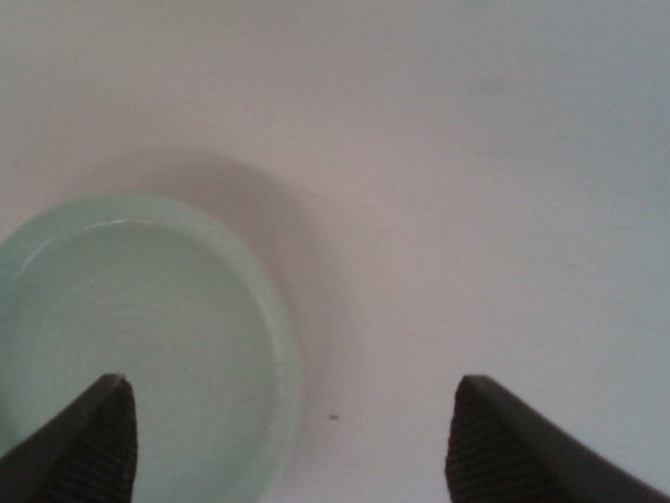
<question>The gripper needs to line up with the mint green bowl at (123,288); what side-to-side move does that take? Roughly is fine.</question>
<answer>Left by 3 in.</answer>
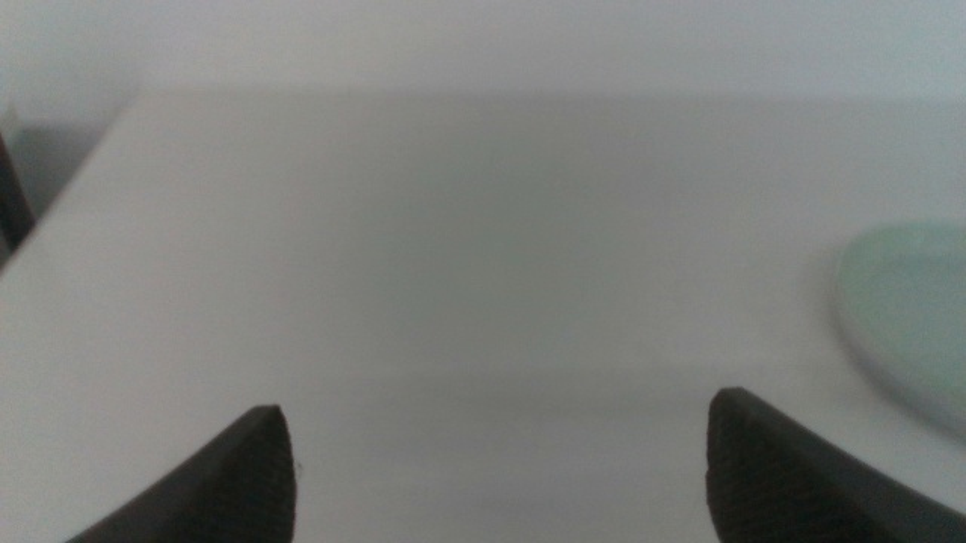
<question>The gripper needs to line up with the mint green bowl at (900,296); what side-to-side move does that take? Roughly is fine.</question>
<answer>Right by 9 in.</answer>
